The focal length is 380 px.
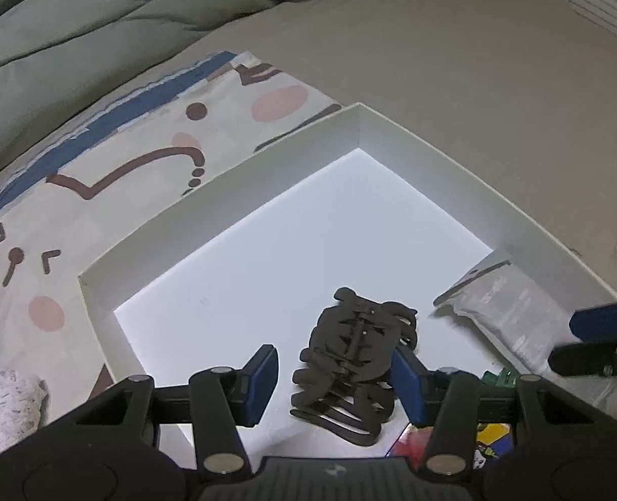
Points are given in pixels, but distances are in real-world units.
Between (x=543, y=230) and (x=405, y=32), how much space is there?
47.2cm

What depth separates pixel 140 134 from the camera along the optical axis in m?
0.369

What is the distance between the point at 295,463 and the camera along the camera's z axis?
0.060 metres

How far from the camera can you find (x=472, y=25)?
0.570 metres

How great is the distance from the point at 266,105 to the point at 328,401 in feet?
1.028

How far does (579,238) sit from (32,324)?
1.675 ft

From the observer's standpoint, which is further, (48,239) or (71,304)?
(48,239)

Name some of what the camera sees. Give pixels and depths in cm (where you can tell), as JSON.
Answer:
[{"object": "glossy clear plastic pouch", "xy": [512, 307]}, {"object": "smooth white cardboard box", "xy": [442, 161], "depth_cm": 27.5}]

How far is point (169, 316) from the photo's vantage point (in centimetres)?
26.2

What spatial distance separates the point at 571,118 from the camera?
0.410 meters

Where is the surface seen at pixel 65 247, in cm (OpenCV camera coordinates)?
(-22.8, -0.5, 30.1)

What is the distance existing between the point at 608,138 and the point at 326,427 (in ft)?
1.703

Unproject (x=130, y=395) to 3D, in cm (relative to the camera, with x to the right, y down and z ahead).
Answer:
(-4.7, 3.7, 8.6)

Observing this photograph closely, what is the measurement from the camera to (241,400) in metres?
0.099

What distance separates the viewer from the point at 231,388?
0.340 ft

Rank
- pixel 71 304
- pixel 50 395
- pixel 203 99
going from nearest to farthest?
pixel 50 395, pixel 71 304, pixel 203 99

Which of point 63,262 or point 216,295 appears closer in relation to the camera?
point 216,295

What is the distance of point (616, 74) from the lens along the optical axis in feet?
1.689
